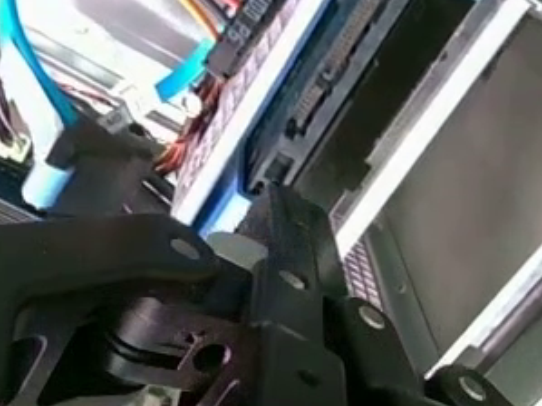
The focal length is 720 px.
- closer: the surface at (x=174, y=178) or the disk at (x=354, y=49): The disk at (x=354, y=49)
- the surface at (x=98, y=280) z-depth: 9.4 centimetres
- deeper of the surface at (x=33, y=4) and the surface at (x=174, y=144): The surface at (x=33, y=4)
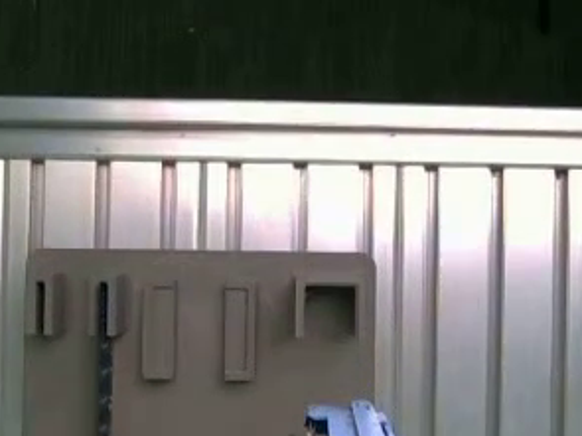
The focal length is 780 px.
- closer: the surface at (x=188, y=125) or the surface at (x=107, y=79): The surface at (x=188, y=125)
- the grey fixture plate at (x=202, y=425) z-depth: 45.4 centimetres
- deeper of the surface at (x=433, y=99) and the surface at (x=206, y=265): The surface at (x=433, y=99)
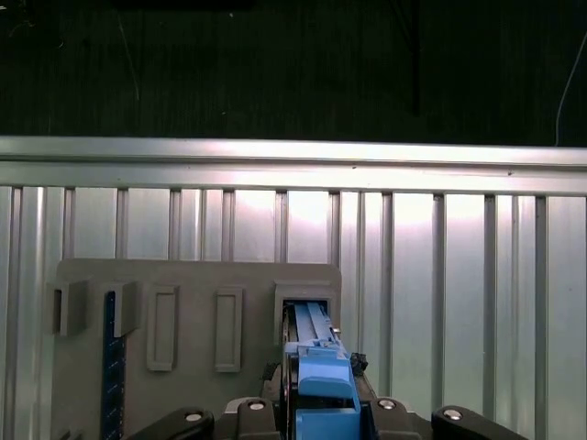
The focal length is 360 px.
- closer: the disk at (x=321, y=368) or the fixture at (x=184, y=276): The disk
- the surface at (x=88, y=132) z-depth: 108.7 centimetres
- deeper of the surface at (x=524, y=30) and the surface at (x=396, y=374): The surface at (x=524, y=30)
